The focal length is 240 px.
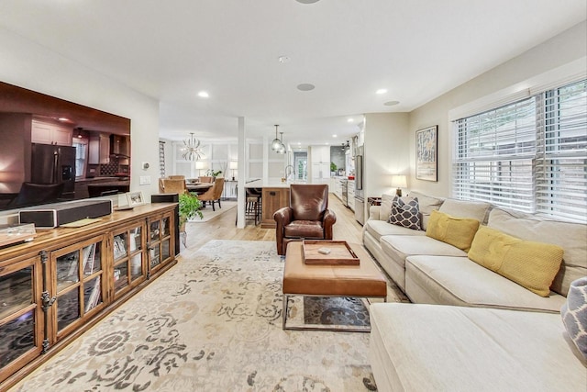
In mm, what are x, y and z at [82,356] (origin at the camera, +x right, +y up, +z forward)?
(-1436, -1091, 1650)

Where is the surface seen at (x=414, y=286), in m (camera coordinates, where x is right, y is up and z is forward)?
(1.08, -0.81, 2.17)

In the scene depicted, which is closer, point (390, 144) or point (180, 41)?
point (180, 41)

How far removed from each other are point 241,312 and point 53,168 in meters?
2.12

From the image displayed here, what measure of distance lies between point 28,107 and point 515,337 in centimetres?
361

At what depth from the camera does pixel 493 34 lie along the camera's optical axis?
84.1 inches

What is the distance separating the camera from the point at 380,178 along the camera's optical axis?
5.13m

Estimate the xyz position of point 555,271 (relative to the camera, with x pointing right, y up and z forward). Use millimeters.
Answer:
(1706, -490, 1582)

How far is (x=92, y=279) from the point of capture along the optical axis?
2.02 metres

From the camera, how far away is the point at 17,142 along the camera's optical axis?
1.90m

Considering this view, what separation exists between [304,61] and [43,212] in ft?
8.97

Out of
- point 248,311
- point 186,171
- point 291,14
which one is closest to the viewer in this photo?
point 291,14

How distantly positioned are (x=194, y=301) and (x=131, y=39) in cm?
250

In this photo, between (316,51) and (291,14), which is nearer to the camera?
(291,14)

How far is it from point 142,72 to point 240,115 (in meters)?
2.40

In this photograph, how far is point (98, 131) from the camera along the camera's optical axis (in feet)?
8.73

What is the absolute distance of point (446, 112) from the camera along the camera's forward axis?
149 inches

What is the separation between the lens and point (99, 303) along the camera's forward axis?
207 centimetres

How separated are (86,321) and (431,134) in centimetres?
504

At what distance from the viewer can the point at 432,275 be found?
1.91 metres

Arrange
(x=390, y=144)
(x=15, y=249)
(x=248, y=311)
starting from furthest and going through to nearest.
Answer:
(x=390, y=144) > (x=248, y=311) > (x=15, y=249)

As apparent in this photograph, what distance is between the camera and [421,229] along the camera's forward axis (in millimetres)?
3268

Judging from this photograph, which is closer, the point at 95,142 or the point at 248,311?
the point at 248,311
